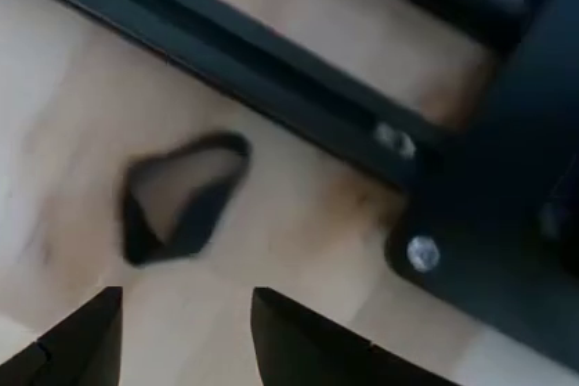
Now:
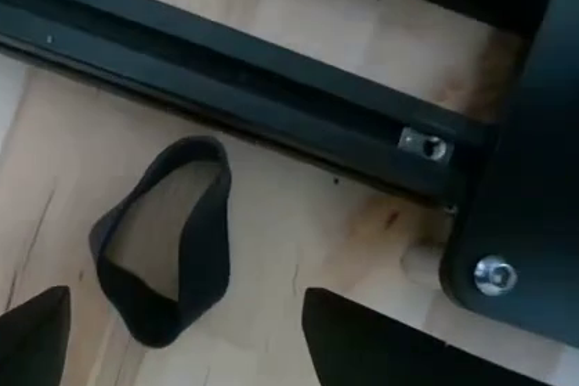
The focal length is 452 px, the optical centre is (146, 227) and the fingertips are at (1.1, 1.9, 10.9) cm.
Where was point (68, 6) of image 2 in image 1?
out of view
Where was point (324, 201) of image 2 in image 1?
[308, 173]
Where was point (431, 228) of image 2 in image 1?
[391, 212]
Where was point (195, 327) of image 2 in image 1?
[186, 258]
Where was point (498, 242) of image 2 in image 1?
[433, 228]
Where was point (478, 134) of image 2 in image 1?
[439, 142]
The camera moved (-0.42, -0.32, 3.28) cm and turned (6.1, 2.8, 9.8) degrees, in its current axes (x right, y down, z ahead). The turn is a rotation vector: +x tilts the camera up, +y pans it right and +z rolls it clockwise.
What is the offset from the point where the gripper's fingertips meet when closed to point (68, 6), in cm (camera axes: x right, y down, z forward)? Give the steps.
Match in image 1: out of view, so can't triangulate
Depth by eye ≈ 11.1 cm
Right of the camera = (x - centre x) · depth / focal length = (68 - 146) · 11.1 / 452 = -1.9 cm
Down from the camera = (y - centre y) · depth / focal length = (6 - 227) · 11.1 / 452 = -5.4 cm
Offset = (right, down, depth) - fingertips = (-1.9, -5.4, 11.1) - (1.1, 1.9, 10.9) = (-3.0, -7.3, 0.2) cm
Would closing now pinch that exact spot? no
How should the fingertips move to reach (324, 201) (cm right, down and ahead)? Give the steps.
Match in image 1: (308, 173)
Lens distortion: small
Corrected for the turn = (308, 173) rotated by (-6.1, -2.8, -9.8) degrees = (275, 197)
Disparity in x = 275 - 324 = -49 px
Pixels from centre = 275 - 146 = 129 px
Depth = (focal length · move right - pixels from centre · move ahead) / disparity = (452 · (-0.42) - 129 · 3.28) / (-49) = (-189.84 - 423.12) / (-49) = -612.96 / (-49) = 12.5 cm
Right of the camera = (x - centre x) · depth / focal length = (324 - 146) · 12.5 / 452 = 4.9 cm
Down from the camera = (y - centre y) · depth / focal length = (201 - 227) · 12.5 / 452 = -0.7 cm
Offset = (right, down, depth) - fingertips = (4.9, -0.7, 12.5) - (1.1, 1.9, 10.9) = (3.8, -2.6, 1.6) cm
Would closing now pinch that exact spot? no
